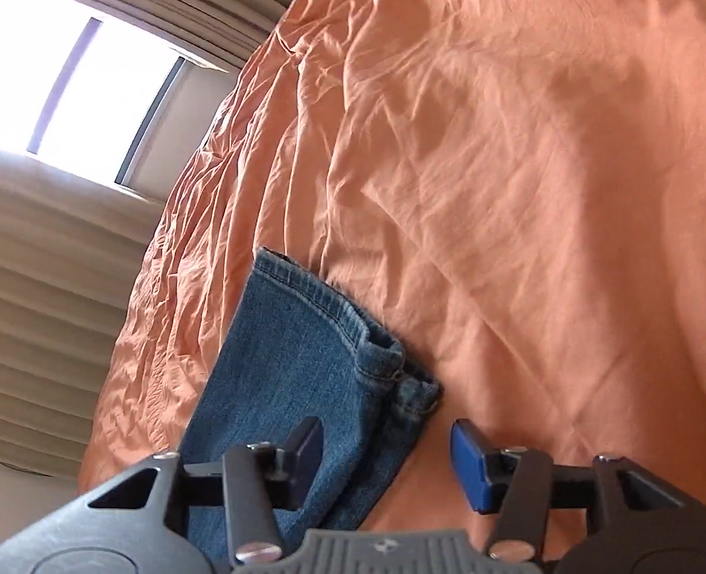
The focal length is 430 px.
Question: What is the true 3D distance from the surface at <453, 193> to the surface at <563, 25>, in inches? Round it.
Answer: ~4 inches.

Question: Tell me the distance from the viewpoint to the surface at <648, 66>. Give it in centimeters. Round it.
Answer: ~13 centimeters.

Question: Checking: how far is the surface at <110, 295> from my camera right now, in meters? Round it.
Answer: ~1.41 meters.

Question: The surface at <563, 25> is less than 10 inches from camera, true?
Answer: Yes.

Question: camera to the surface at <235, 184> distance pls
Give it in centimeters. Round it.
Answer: ~54 centimeters.

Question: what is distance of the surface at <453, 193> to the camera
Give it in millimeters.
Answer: ~206 millimeters.

